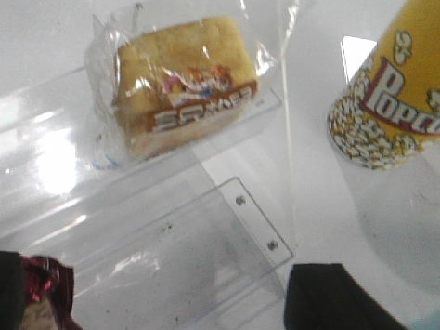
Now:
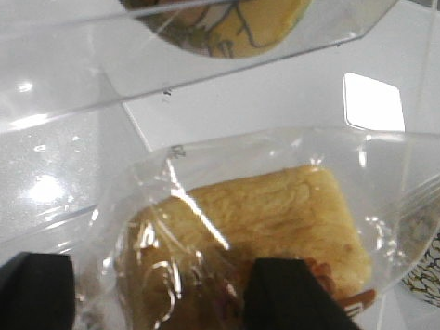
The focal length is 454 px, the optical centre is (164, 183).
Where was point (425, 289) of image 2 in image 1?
[359, 154]
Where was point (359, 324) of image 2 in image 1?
[309, 186]
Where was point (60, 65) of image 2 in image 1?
[61, 16]
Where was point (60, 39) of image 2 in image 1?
out of view
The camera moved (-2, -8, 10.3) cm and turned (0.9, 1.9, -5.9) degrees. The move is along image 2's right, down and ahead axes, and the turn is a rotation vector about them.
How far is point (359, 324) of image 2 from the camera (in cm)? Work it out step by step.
Same point in image 1: (309, 186)
Lens distortion: small
Without the rotation = (309, 186) rotated by (-0.9, -1.9, 5.9) degrees = (291, 207)
Shift in y = 207 - 324 = -117 px
Pixels from centre = 207 - 183 = 24 px
Depth = (focal length · move down - pixels from centre · move ahead) / shift = (454 · (-8) - 24 · 10.3) / (-117) = (-3632 - 247.2) / (-117) = -3879.2 / (-117) = 33.2 cm
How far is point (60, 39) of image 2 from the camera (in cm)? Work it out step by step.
Same point in image 1: out of view, so can't triangulate
Depth by eye ≈ 37.4 cm
